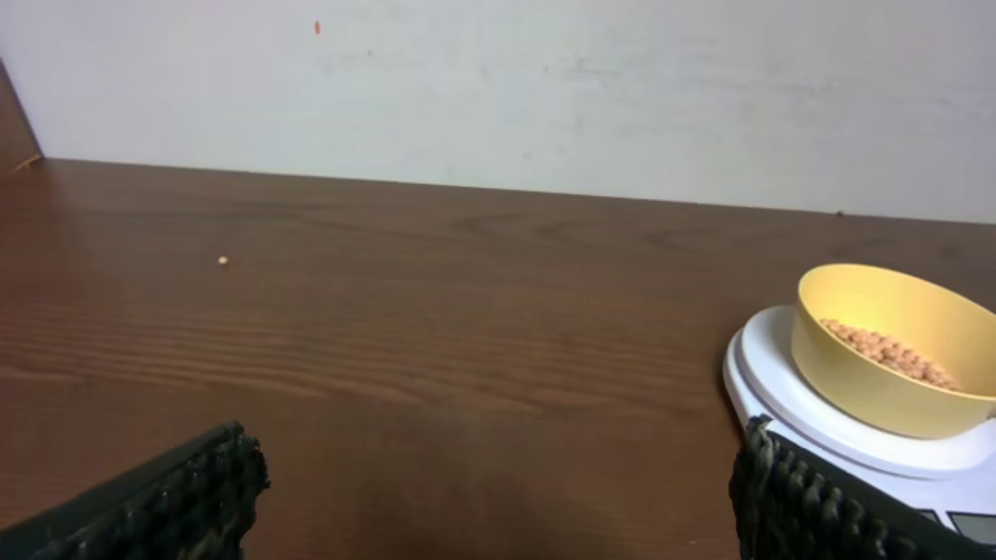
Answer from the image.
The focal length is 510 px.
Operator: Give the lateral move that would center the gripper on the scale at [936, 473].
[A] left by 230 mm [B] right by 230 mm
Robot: [B]
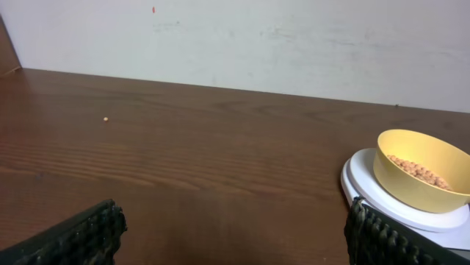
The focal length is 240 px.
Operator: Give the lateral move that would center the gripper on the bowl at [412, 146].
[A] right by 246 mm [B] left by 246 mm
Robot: [A]
